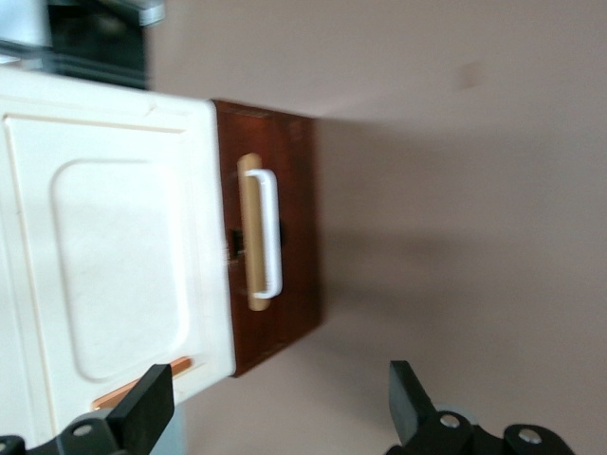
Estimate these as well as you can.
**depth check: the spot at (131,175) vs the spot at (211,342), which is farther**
The spot at (211,342).

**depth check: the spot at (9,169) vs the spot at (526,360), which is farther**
The spot at (526,360).

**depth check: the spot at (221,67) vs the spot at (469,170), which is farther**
The spot at (221,67).

